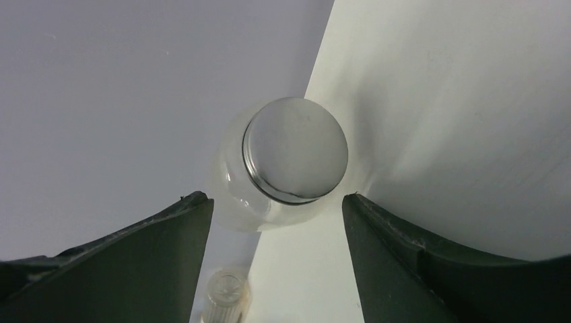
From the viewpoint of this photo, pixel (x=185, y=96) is 210 millimeters away.
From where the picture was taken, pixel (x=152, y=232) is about 88 millimeters away.
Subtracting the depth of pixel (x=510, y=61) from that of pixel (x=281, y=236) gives 182 millimeters.
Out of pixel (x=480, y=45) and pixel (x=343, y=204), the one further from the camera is pixel (x=343, y=204).
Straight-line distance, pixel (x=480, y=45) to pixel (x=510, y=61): 13 millimeters.
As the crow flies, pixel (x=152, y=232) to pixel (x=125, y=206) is 204 millimeters.
